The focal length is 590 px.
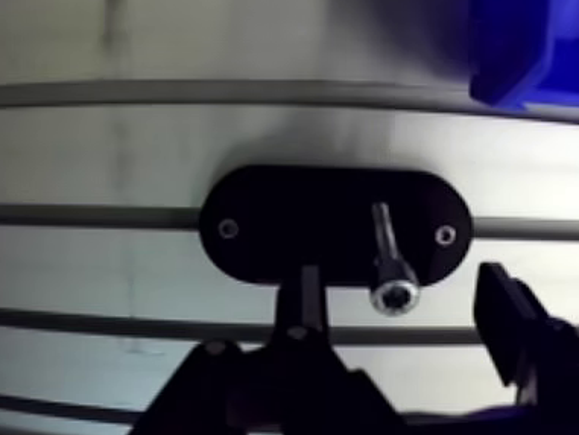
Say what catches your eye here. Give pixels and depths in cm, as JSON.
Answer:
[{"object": "table", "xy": [40, 151], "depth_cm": 21.9}, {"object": "black plate", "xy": [274, 227], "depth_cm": 21.6}]

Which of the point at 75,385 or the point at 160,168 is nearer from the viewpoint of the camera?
the point at 160,168

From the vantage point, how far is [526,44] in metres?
0.144

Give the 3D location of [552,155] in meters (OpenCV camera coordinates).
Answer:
(0.106, -0.025, 0.217)

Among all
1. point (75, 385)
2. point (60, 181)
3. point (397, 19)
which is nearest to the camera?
point (397, 19)

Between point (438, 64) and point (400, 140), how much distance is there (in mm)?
32

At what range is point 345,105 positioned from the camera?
0.215m

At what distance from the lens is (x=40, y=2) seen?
0.201m

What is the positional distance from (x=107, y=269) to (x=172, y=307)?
0.104ft

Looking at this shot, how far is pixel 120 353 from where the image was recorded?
0.812 ft

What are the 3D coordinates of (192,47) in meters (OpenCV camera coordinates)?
(-0.036, -0.062, 0.206)

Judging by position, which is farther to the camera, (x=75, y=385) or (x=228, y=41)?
(x=75, y=385)

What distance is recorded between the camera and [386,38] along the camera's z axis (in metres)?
0.205

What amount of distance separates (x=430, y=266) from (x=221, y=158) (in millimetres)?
90

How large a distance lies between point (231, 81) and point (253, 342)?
0.359 feet

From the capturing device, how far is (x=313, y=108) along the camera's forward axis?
21.3cm

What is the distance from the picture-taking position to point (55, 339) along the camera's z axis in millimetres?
246

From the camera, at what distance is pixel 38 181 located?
223 mm
